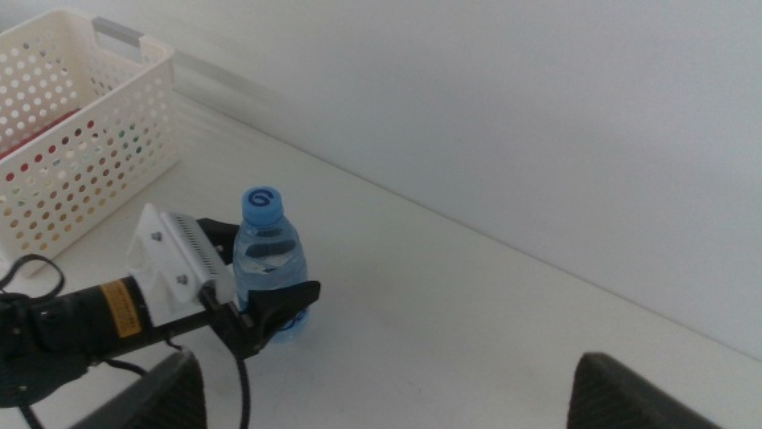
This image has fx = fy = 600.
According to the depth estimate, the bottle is 0.48 m from the camera.
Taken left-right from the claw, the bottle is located 0.07 m to the left.
